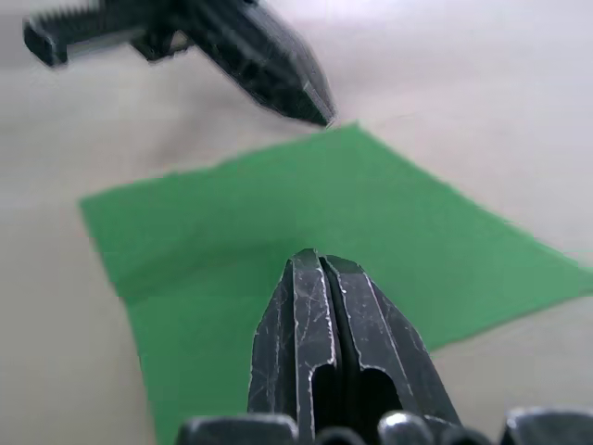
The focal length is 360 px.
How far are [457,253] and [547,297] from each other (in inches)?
1.17

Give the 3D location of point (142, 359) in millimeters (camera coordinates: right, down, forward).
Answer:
(-45, 40, 105)

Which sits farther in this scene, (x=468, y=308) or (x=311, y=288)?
(x=468, y=308)

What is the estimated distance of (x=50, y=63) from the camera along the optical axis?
4.53 inches

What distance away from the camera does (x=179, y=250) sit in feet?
0.412

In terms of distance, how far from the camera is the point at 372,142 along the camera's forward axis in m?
0.154

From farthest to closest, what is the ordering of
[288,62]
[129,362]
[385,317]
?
[288,62] > [129,362] > [385,317]

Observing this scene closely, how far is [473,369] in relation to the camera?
104mm

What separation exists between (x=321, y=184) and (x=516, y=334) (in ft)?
0.267

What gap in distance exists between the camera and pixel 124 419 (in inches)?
3.81

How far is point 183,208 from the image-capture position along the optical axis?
0.447 ft

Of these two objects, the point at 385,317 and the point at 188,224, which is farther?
the point at 188,224

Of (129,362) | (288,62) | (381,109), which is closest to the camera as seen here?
(129,362)

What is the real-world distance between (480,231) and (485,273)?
17 mm

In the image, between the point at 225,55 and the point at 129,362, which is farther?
the point at 225,55

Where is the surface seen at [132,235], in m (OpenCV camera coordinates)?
(-0.059, 0.006, 0.130)

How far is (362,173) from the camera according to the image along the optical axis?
0.145 metres

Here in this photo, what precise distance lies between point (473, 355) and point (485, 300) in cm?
1.8

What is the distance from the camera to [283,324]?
0.066 meters

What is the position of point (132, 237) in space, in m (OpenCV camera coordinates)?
(-0.059, 0.006, 0.129)

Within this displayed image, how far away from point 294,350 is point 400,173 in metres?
0.102

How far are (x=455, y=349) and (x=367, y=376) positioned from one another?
2.42 inches

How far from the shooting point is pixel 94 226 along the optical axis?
0.433 ft
